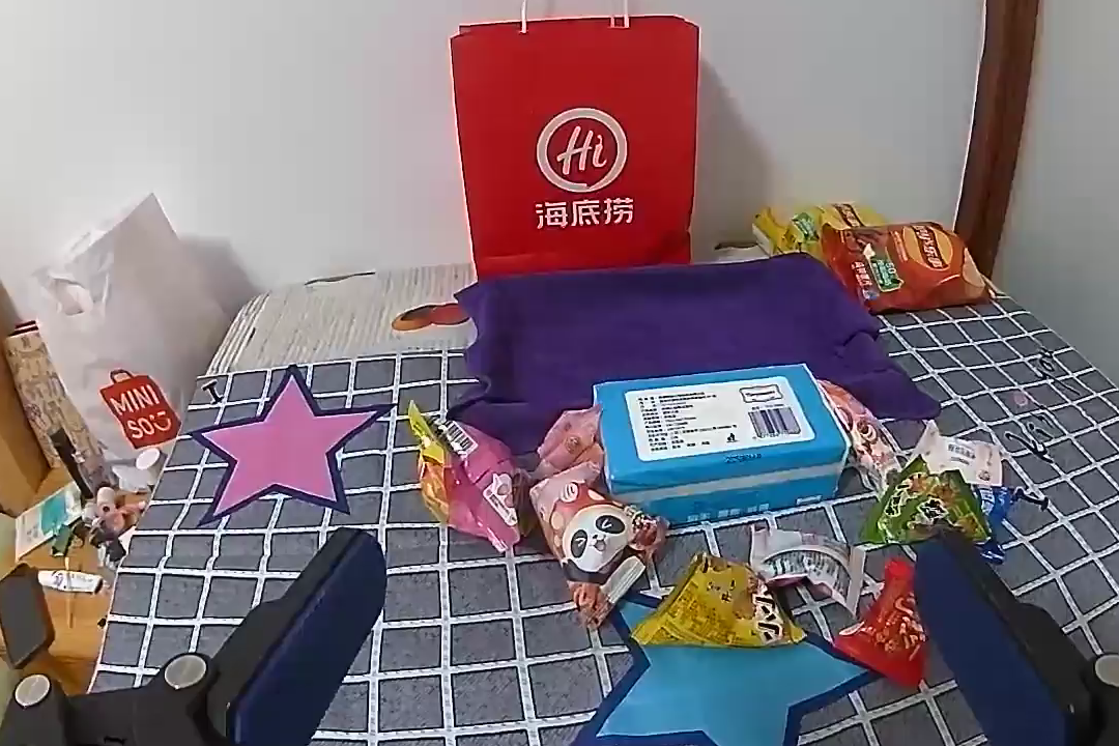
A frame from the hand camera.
> Not the length, the width: how wide is the blue box, in cm? Reply in plain English.
Just about 10.0 centimetres.
> How far does the blue box extend at its longest, in cm? Reply in plain English.
Around 15.4 centimetres, longest side.
> Which of the two, the fuzzy purple cloth or the blue box, is further from the camera? Reply in plain English.
the fuzzy purple cloth
> Estimate the true distance between the red bag at (571, 112) and the fuzzy purple cloth at (554, 337). I need it in cm. Reply in plain English.
~20.9 centimetres
